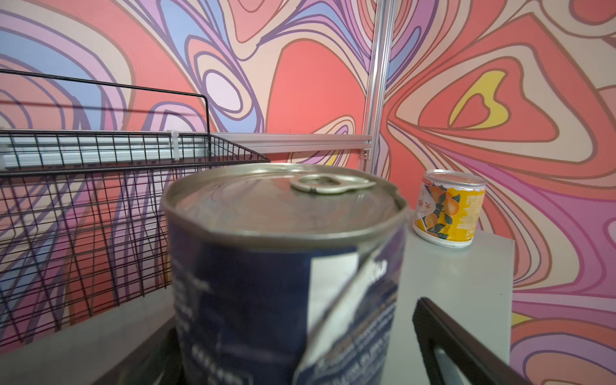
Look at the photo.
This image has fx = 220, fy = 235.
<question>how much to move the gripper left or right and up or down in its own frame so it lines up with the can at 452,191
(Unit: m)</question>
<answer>Move 0.16 metres right and 0.02 metres down.</answer>
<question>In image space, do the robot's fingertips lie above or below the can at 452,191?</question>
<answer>In the image, the robot's fingertips are below the can at 452,191.</answer>
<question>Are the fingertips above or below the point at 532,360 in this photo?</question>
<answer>In the photo, the fingertips are above the point at 532,360.</answer>
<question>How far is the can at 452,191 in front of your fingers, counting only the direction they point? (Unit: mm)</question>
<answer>149 millimetres more.</answer>
